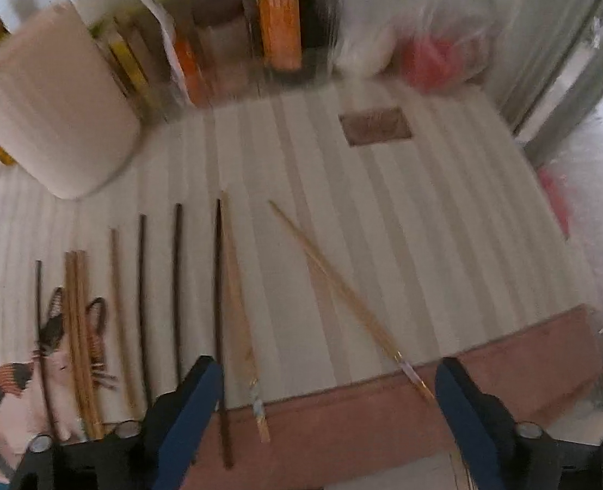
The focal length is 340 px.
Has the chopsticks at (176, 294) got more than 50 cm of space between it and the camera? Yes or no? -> no
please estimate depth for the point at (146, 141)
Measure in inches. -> 13.3 in
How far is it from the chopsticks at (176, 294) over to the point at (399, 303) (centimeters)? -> 19.1 cm
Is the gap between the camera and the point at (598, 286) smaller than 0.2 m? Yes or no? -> no
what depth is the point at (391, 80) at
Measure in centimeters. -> 34.5 cm
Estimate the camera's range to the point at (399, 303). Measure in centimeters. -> 26.5 cm
